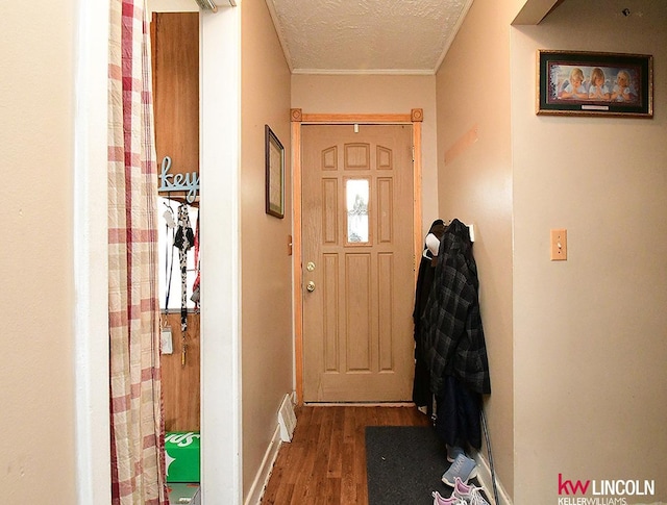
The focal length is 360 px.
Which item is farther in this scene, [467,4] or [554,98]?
[467,4]

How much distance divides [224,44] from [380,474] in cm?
220

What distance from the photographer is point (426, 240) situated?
7.98ft

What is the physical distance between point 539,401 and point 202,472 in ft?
4.64

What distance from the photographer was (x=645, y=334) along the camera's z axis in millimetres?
1544

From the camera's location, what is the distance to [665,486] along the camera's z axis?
1.54 metres

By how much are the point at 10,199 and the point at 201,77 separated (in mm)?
1151

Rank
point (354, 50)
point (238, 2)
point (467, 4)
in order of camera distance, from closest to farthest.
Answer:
point (238, 2) → point (467, 4) → point (354, 50)

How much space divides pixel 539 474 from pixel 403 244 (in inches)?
66.0

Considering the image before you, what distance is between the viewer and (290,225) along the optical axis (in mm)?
2760

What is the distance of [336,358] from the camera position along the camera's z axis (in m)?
2.84

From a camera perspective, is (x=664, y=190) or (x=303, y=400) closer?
(x=664, y=190)

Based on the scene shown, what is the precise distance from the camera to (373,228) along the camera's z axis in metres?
2.83

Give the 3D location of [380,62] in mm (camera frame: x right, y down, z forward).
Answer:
(358, -1433, 2721)

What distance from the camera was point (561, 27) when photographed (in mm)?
1533

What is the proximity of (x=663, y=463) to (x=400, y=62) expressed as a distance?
2.77m

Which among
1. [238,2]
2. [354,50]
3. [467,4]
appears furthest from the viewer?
[354,50]

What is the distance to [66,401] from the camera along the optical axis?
579 millimetres

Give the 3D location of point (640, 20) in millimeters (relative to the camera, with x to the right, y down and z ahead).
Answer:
(1333, -1010, 1564)

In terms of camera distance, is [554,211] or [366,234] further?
[366,234]

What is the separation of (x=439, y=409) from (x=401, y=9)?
7.46ft

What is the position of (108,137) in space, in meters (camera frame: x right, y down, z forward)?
(-0.47, -0.24, 0.76)

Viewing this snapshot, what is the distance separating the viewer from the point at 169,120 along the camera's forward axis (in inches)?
64.6
